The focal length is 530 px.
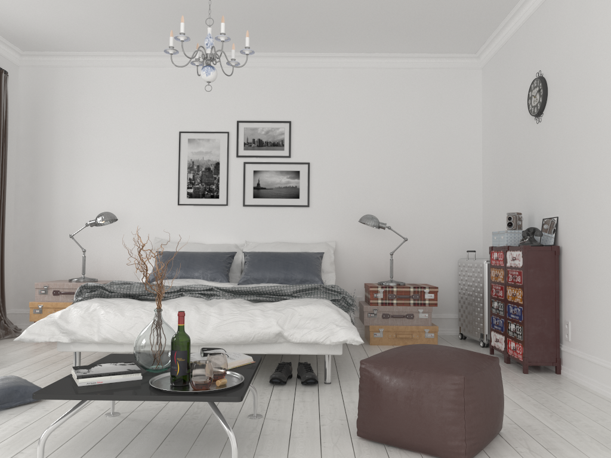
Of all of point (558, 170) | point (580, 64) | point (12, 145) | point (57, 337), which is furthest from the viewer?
point (12, 145)

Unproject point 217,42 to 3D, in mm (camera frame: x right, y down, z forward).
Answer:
(-910, -1929, 5474)

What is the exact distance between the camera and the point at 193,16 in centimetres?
488

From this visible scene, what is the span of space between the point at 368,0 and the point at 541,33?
4.73 ft

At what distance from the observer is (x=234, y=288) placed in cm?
388

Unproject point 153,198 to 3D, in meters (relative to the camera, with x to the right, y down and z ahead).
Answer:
(-1.66, -0.34, 5.78)

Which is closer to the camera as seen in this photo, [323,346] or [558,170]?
[323,346]

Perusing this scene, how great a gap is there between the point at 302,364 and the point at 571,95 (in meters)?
2.68

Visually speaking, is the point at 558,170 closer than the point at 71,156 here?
Yes

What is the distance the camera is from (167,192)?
5.77 metres

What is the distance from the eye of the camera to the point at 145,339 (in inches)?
93.5

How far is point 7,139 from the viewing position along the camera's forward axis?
546 centimetres

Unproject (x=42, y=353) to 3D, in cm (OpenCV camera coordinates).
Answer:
(-220, 104, 443)

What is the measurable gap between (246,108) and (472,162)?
8.32ft

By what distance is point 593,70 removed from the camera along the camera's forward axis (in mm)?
3480

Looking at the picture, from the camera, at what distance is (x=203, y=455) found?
7.40 ft

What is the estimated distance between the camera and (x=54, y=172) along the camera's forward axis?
19.0 ft

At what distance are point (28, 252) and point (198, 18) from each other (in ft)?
10.2

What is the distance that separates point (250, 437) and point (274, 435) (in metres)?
0.12

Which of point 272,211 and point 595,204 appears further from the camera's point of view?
point 272,211

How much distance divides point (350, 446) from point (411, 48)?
4407 mm

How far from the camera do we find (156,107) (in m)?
5.82

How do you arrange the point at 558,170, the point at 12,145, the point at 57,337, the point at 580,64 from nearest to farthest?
the point at 57,337 → the point at 580,64 → the point at 558,170 → the point at 12,145
